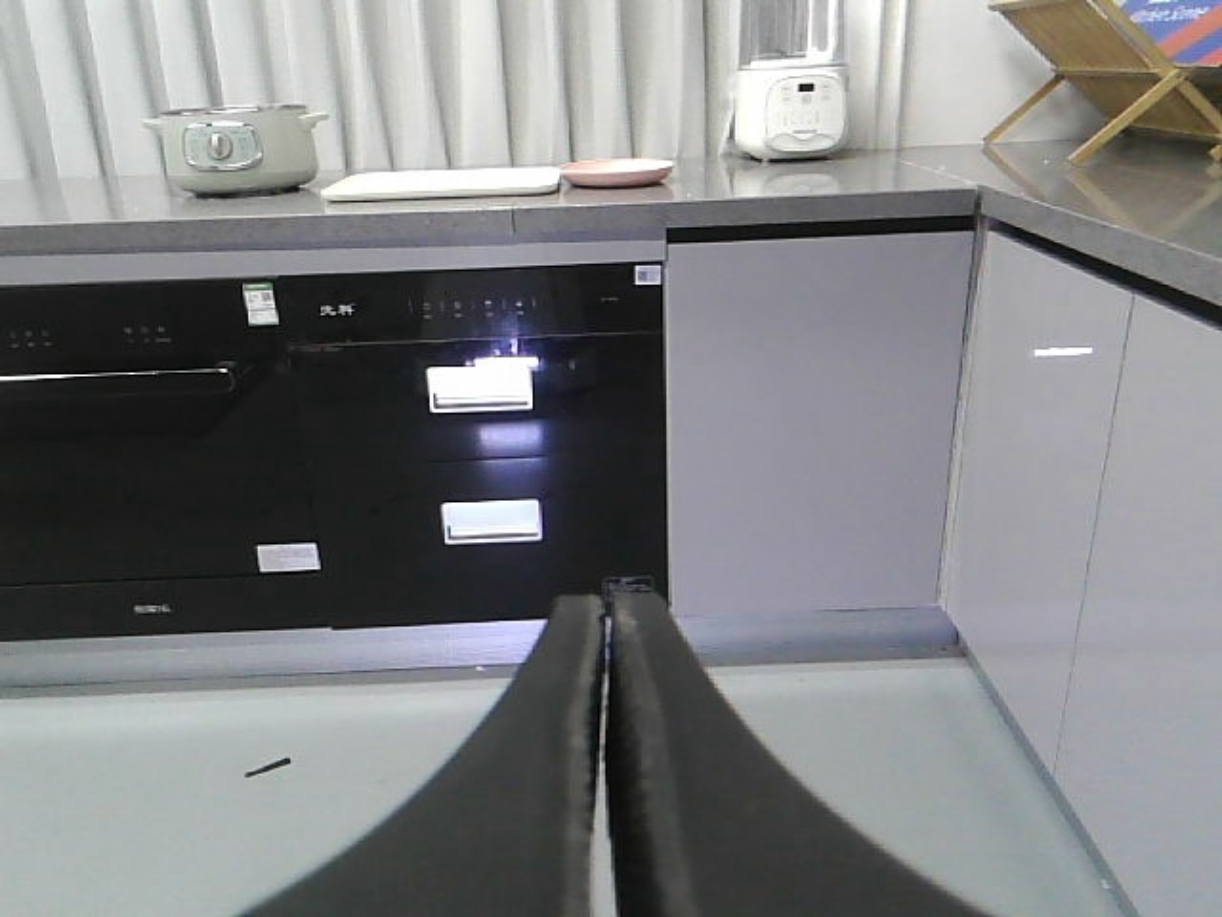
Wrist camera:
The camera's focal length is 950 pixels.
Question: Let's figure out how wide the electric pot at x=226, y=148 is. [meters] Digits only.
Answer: 0.14

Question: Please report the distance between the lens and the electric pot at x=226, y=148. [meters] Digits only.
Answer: 1.53

